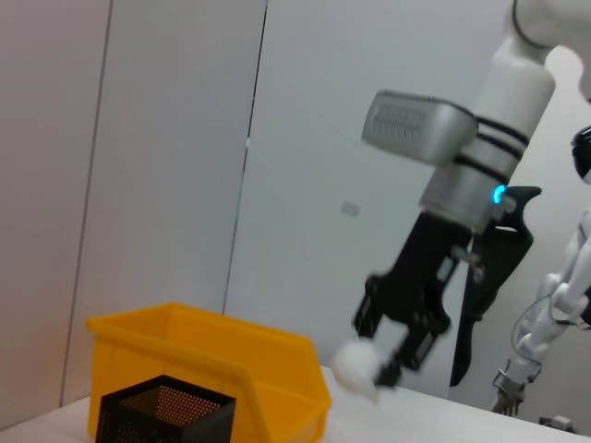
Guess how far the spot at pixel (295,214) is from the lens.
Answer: 0.981 meters
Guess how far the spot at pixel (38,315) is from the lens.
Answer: 0.568 meters
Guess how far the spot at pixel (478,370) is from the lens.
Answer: 2.570 meters
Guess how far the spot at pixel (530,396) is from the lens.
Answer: 2.460 meters
